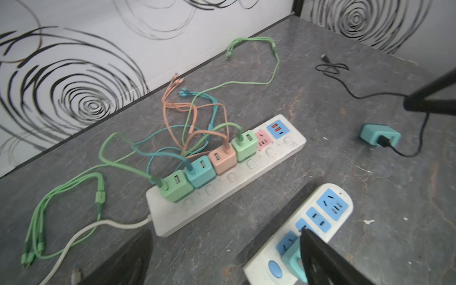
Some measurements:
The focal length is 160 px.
(1) Do you know how wide the teal plug near column 203, row 174 is? In millimeters, please.
Solution: 41mm
(2) Could you work out the distance between the small white power strip near column 266, row 270 and the teal plug near column 203, row 174? In millimeters, please.
Solution: 149mm
(3) Depth check: which is nearer the camera, the small white power strip near column 266, row 270 or the long white power strip near column 281, row 140?
Solution: The small white power strip
(4) From this vantage point, how far off is the teal plug near column 203, row 174? In millimeters, please.
Solution: 244mm
